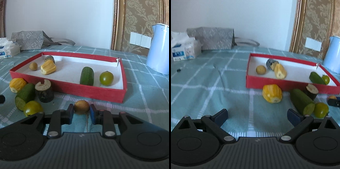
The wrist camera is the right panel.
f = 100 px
**What's nearer the camera in this picture, the green tomato seen at (x=321, y=109) or point (x=266, y=138)?**
point (x=266, y=138)

**Guess how far the grey bag seen at (x=213, y=38) is from the lens. Roughly is fine.**
about 0.44 m

**i need the depth for the dark cut stub seen at (x=311, y=91)
Roughly is fine.**
about 0.19 m

**What's the range from the camera to the tissue box seen at (x=185, y=50)? Roughly is fine.**
about 0.33 m

**Give me the range from the camera to the red tray seen at (x=284, y=85). Roughly is fine.**
about 0.22 m

